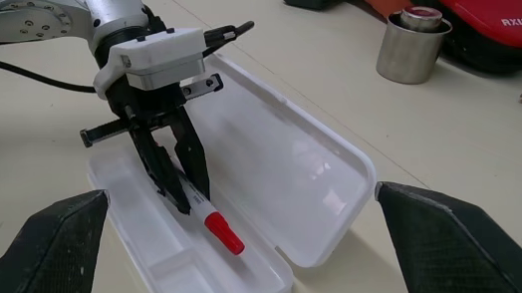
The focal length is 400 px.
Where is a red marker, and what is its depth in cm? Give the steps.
Pixel: (203, 209)
Opposite edges: (182, 187), (241, 250)
Span in the image = sqrt((241 - 182)^2 + (250 - 187)^2) = 86 px
Actual span ≈ 6.3 cm
Distance from the camera = focal length * actual span / span in the image = 400 * 6.3 / 86 = 29.3 cm
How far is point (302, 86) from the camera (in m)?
0.488
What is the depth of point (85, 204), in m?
0.088
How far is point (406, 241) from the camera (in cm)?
8.8
